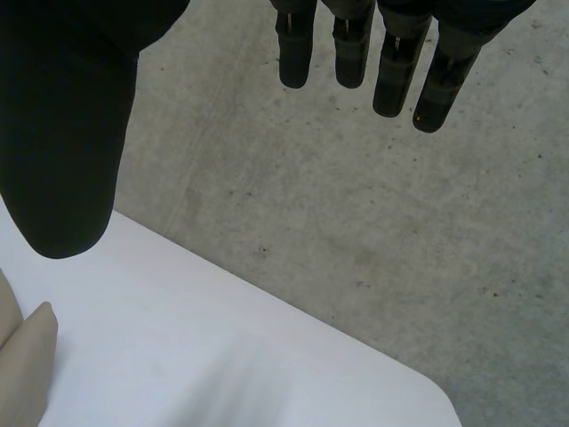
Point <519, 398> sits 67.1 cm from the camera.
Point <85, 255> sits 55.8 cm from the camera.
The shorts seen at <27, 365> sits 27.1 cm from the camera.
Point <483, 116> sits 62.1 cm from the camera.
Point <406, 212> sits 66.6 cm from the camera.
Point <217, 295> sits 62.1 cm from the camera.
